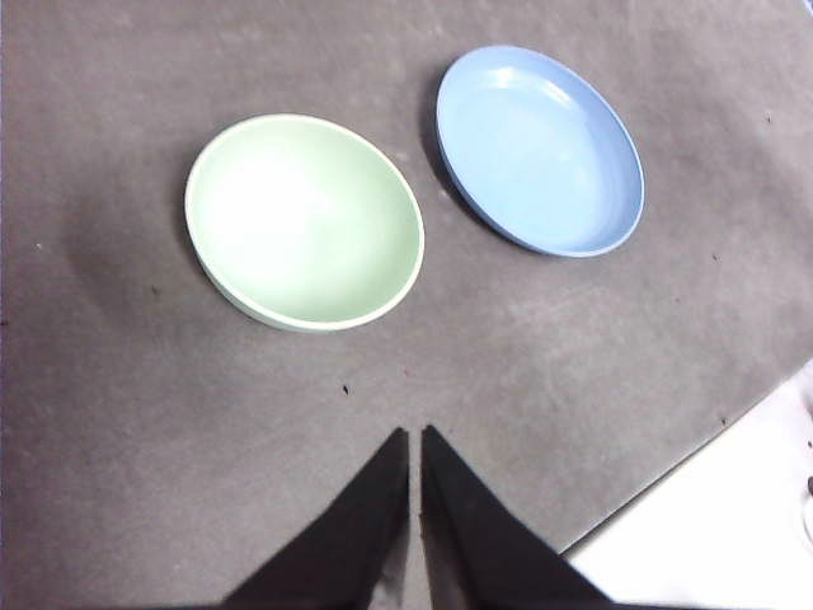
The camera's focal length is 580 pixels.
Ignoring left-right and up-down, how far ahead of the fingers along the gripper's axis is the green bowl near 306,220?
26.7 cm.
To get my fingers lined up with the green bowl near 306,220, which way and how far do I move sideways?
Left 7.2 cm.
